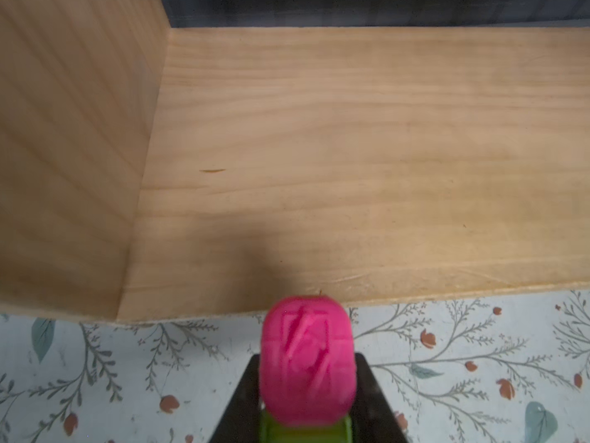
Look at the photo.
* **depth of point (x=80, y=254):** 115 mm
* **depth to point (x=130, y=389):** 185 mm
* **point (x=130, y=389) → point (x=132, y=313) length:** 80 mm
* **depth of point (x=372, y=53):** 208 mm
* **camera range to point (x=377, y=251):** 150 mm
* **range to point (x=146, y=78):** 173 mm
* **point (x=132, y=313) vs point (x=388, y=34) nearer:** point (x=132, y=313)
